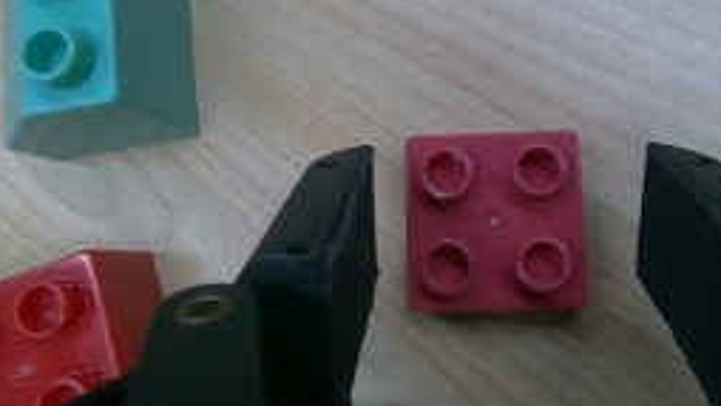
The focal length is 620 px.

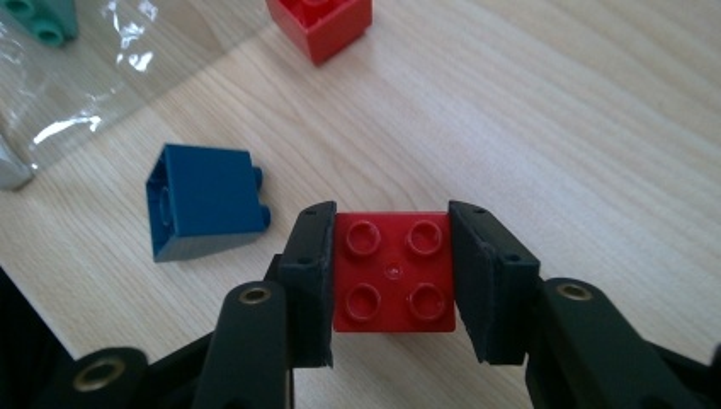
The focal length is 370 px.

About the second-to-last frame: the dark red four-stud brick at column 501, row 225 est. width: 31mm
